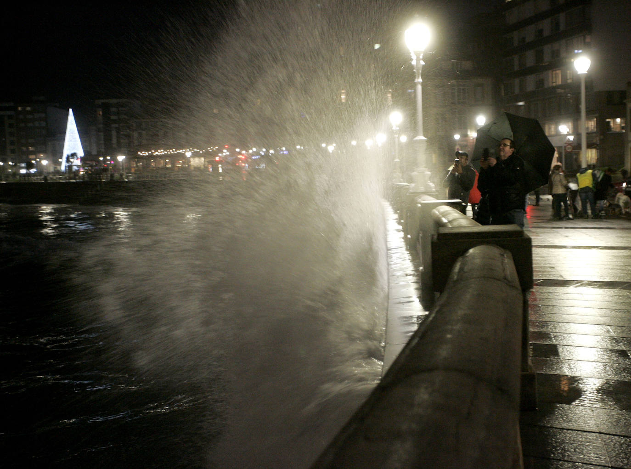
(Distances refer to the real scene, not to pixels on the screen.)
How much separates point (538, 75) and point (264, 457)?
67672mm

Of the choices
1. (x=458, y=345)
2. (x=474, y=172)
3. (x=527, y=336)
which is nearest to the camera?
(x=458, y=345)

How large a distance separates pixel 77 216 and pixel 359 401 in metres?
36.4

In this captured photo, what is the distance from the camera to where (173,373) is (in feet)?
19.9

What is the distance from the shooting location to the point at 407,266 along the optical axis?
8922 mm

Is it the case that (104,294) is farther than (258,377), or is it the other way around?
(104,294)

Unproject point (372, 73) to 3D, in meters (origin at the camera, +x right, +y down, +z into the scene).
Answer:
(5.41, -15.21, 53.50)

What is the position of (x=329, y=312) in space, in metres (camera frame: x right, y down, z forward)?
(0.20, 1.10, 7.99)

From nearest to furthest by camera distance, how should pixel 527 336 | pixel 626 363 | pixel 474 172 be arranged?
pixel 527 336 → pixel 626 363 → pixel 474 172

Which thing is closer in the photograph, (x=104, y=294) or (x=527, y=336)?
(x=527, y=336)

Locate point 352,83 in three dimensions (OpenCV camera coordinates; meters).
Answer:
(3.53, -14.38, 53.97)

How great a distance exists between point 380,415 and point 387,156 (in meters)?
47.4

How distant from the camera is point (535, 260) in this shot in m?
9.31

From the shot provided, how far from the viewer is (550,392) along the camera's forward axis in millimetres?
3719

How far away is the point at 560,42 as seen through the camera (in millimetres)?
59594

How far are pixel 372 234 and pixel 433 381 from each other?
1422cm

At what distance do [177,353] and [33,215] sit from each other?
35599 mm

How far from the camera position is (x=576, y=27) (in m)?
56.8

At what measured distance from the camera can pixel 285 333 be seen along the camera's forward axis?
722 centimetres

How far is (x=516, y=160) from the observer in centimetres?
660

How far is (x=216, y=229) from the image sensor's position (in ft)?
74.8

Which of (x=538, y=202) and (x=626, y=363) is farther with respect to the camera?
(x=538, y=202)

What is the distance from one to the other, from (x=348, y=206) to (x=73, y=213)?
23.6 meters
